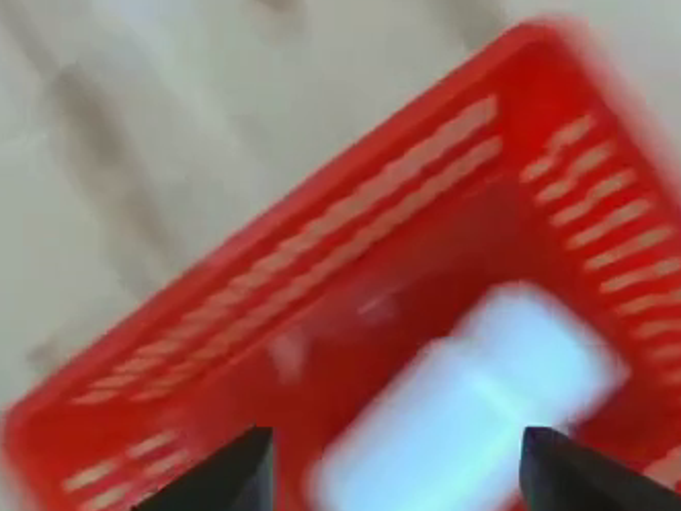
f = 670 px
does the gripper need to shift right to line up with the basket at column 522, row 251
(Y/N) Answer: Y
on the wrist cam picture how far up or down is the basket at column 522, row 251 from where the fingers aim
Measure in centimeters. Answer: up: 1.6 cm
